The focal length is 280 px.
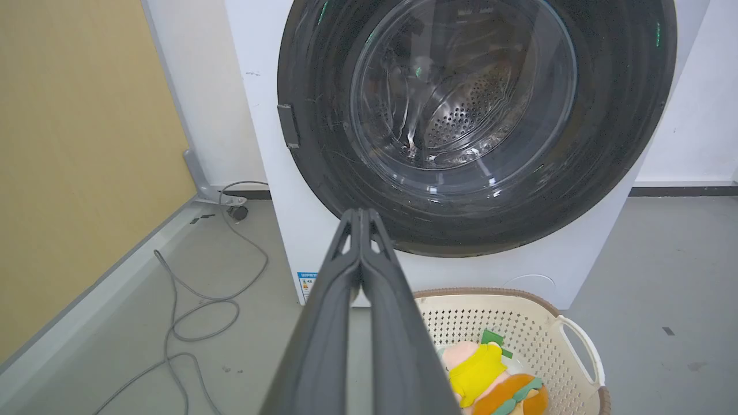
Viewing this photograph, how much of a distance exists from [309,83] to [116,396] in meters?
0.74

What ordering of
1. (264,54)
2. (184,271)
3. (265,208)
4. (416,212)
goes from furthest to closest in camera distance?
(265,208)
(184,271)
(416,212)
(264,54)

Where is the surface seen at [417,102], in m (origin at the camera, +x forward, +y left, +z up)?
(0.453, -0.084, 0.159)

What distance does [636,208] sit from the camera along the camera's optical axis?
3.115 ft

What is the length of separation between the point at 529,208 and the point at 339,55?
36.0cm

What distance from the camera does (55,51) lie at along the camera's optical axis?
618 mm

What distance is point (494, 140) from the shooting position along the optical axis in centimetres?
46.7

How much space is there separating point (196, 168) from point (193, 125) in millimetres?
163

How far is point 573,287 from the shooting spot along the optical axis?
0.58 metres

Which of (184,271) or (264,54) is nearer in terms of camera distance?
(264,54)

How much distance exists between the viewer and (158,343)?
65.8cm

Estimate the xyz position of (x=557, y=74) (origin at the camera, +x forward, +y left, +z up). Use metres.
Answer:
(0.385, -0.269, 0.177)

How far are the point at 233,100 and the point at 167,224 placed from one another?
20.07 inches

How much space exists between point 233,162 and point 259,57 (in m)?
0.83

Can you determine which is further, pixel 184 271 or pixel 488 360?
pixel 184 271

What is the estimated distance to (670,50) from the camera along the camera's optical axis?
0.975 ft

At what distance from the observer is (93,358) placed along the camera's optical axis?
629mm

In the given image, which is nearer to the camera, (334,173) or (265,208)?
(334,173)

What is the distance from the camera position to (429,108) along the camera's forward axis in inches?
18.03

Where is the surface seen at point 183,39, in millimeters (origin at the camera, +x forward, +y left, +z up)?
(908, 602, 535)

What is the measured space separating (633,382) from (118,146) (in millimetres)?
1362

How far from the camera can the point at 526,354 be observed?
20.63 inches

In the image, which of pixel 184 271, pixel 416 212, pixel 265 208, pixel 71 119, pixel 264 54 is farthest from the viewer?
pixel 265 208
